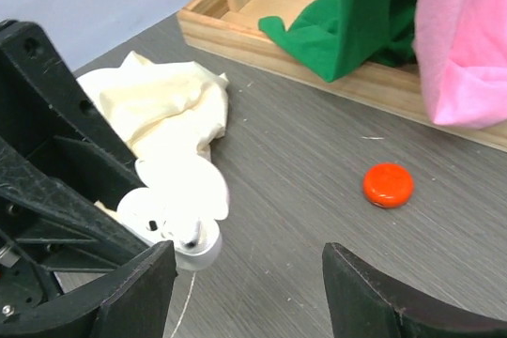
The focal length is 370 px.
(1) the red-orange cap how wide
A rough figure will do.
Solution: 5 cm or so.
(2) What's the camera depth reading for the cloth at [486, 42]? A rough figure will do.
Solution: Roughly 38 cm.
